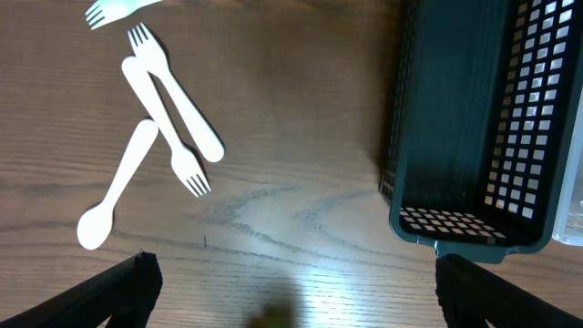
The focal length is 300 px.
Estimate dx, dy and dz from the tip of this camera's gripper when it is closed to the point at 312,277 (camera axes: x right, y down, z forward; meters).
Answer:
(0.022, 0.091, 0.231)

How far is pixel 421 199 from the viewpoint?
314mm

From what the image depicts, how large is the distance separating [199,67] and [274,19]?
0.299 ft

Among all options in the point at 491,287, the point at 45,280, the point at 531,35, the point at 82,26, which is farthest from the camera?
the point at 45,280

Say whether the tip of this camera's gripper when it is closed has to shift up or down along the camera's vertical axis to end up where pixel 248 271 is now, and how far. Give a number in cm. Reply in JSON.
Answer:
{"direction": "down", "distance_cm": 8.5}

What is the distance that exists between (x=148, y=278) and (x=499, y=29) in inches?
14.50

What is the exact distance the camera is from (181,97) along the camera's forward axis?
0.31m

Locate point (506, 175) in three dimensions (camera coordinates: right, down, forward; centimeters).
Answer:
(19.9, 1.0, 27.4)

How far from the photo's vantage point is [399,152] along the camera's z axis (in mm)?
228

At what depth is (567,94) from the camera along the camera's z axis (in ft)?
0.73

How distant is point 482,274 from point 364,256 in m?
0.26

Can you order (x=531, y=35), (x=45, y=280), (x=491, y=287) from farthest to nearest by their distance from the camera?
(x=45, y=280), (x=531, y=35), (x=491, y=287)

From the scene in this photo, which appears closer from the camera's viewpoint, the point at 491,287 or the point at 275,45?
the point at 491,287

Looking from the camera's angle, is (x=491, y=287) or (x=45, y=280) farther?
(x=45, y=280)

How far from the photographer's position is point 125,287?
0.08 meters

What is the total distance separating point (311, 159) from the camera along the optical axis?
1.029ft

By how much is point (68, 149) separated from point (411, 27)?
1.202 feet

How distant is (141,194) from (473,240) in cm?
32.1

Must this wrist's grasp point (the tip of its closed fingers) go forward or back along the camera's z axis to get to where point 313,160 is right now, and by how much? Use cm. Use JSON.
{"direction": "forward", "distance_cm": 21.8}

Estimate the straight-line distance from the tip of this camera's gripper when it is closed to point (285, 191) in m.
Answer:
0.22

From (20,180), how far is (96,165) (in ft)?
0.28

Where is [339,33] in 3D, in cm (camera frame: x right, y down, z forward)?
(4.6, -13.3, 30.0)

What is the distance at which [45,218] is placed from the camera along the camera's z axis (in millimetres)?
322

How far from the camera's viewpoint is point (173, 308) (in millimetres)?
332

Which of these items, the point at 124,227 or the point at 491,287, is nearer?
the point at 491,287

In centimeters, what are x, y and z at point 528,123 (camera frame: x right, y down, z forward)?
(20.8, -3.6, 25.9)

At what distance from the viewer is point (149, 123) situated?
1.018ft
